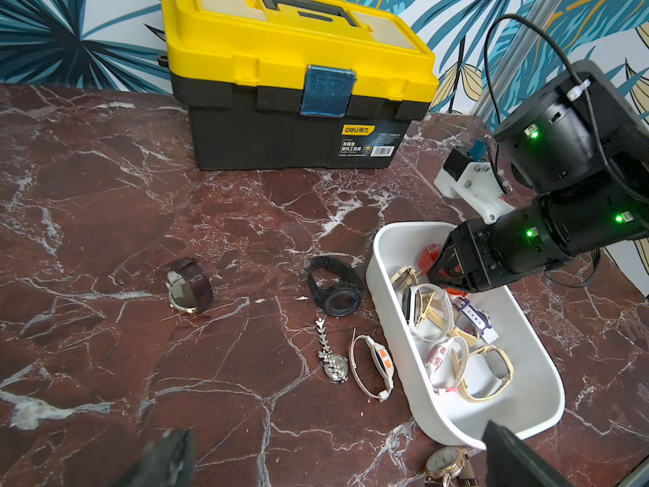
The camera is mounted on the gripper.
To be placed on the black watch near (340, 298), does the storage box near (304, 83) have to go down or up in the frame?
down

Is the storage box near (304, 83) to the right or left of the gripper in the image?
left

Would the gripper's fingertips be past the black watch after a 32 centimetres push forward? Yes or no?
Yes.

